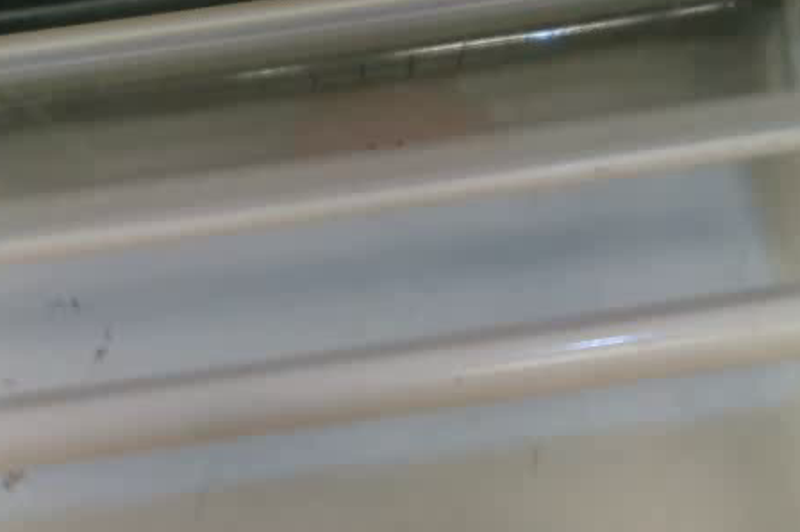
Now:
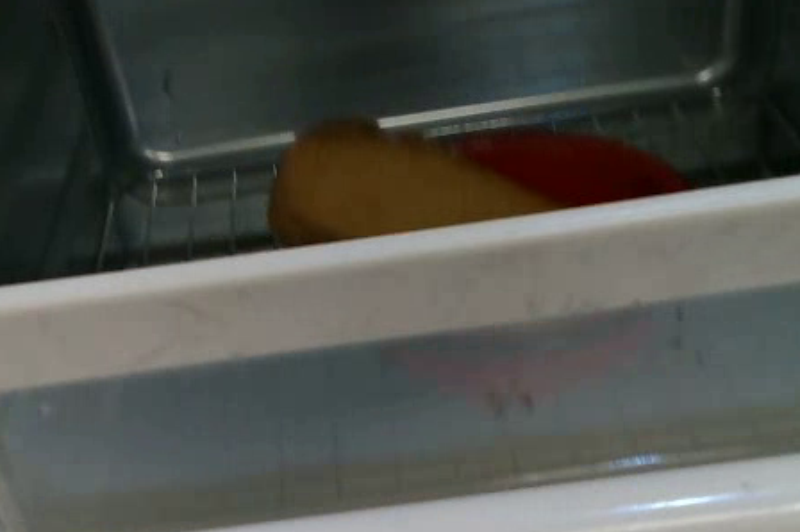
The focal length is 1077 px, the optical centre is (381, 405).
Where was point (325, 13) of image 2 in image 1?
out of view
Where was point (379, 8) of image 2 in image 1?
out of view
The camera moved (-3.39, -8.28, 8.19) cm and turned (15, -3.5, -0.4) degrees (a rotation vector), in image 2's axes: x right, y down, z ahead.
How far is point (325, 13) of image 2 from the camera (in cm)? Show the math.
In image 1: out of view, so can't triangulate
Depth ≈ 57.0 cm
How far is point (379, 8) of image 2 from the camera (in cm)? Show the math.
In image 1: out of view, so can't triangulate
Depth ≈ 57.0 cm
